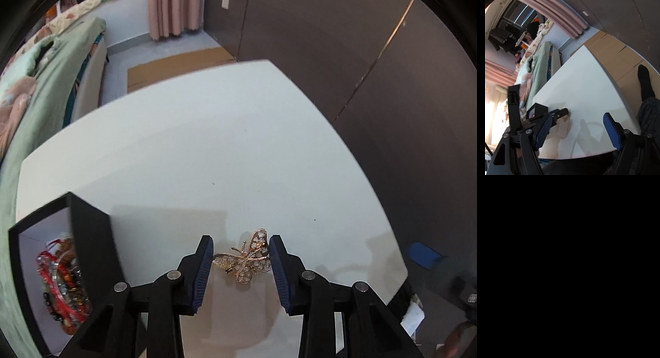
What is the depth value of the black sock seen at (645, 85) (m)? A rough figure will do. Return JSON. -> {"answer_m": 0.37}
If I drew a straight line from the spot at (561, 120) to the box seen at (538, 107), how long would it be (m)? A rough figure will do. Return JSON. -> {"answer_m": 0.11}
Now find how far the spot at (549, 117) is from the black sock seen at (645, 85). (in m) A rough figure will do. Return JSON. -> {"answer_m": 0.53}
